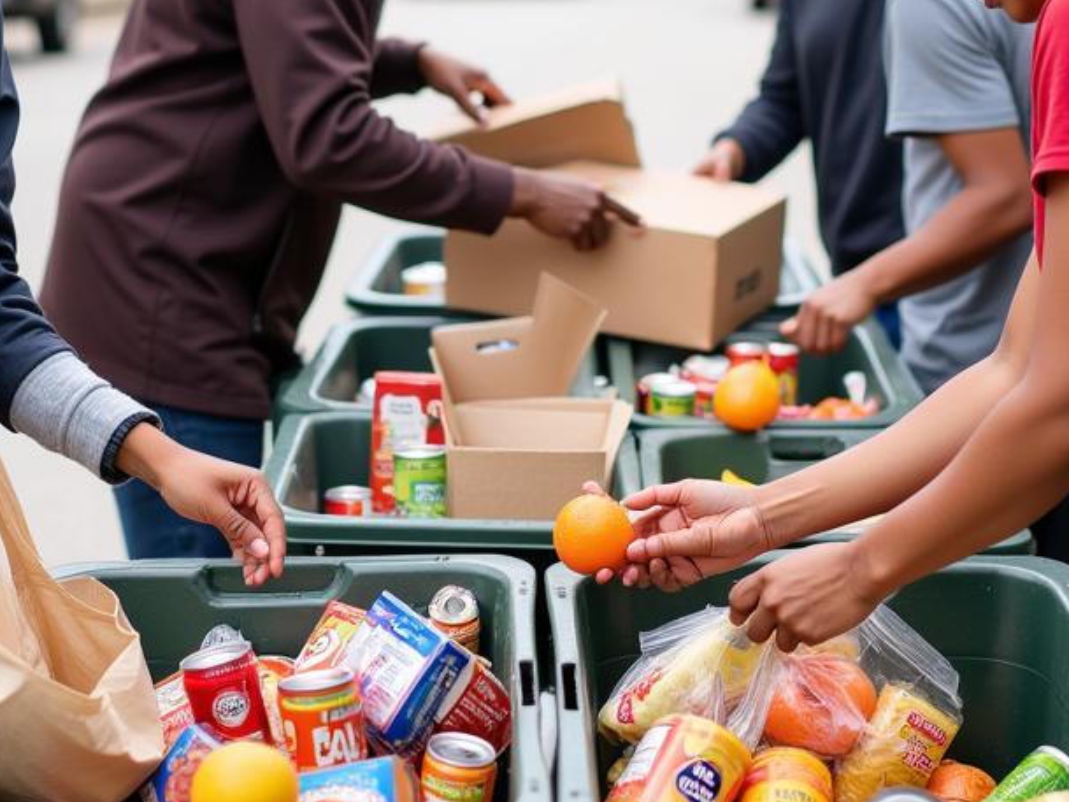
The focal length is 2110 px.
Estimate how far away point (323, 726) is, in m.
2.225
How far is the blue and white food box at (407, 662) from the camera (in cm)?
230.9
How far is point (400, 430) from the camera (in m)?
3.311
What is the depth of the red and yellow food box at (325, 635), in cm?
246.7
